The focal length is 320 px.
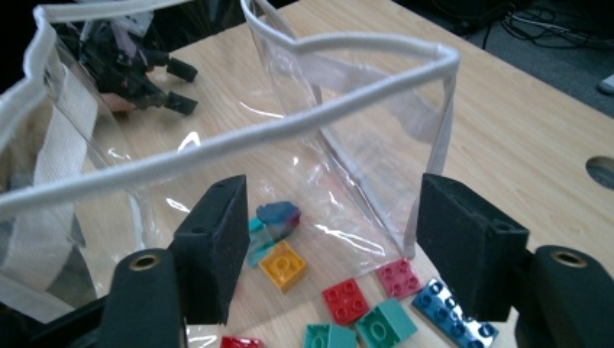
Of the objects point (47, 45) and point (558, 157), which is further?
point (558, 157)

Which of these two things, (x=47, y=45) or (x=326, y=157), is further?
(x=326, y=157)

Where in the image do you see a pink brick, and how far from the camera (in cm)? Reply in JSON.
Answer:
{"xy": [397, 277], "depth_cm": 28.5}

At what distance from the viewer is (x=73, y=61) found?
23.0 cm

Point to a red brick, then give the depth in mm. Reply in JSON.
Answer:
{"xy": [345, 300], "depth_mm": 267}

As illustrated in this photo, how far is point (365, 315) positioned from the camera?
0.850 feet

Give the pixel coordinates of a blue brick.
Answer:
[452, 308]

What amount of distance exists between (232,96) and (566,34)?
1865 millimetres

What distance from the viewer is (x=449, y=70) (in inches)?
5.94

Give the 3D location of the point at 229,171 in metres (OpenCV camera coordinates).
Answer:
(-0.091, -0.003, 0.375)

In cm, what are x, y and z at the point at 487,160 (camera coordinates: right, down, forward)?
(21.1, -1.6, 36.6)

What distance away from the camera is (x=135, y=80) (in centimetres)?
37.6

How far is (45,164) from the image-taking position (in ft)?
0.669

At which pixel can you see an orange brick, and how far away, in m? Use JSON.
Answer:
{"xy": [281, 264], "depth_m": 0.286}

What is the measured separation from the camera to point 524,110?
0.408 meters

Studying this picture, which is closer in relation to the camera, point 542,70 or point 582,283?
point 582,283

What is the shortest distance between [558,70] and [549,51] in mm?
145

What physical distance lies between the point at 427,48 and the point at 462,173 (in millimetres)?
235

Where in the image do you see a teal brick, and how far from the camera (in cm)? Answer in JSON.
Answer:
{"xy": [384, 326], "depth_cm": 25.1}

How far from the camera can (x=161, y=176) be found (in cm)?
12.2

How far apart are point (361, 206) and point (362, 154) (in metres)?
0.072

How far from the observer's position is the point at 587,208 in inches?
12.82
